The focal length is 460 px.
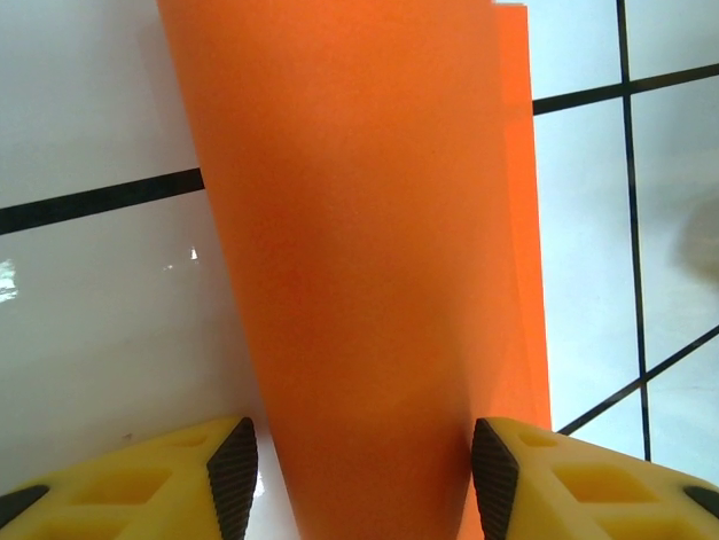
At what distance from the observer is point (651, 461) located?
0.172 meters

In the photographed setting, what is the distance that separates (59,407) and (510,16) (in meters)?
0.129

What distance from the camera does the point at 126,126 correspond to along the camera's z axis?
0.077m

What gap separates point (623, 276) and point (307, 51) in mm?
128

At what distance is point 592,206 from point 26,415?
0.147 m

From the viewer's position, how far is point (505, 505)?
0.074 m

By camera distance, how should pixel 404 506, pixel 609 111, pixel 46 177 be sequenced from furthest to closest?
pixel 609 111 > pixel 404 506 > pixel 46 177

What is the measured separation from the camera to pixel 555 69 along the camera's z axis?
0.123 metres

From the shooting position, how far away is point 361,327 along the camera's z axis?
0.271 feet

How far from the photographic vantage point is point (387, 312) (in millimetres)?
85

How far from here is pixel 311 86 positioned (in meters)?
0.072

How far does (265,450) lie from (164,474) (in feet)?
0.099

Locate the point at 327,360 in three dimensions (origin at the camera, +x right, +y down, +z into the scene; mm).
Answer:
(-6, 16, 82)

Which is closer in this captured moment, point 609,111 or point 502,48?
point 502,48

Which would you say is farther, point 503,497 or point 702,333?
point 702,333

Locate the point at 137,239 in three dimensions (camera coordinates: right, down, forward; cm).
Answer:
(-4.0, -0.6, 8.0)

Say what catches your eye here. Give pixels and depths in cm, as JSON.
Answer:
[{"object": "paper", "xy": [360, 224], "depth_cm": 8.0}]

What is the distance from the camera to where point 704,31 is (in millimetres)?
153
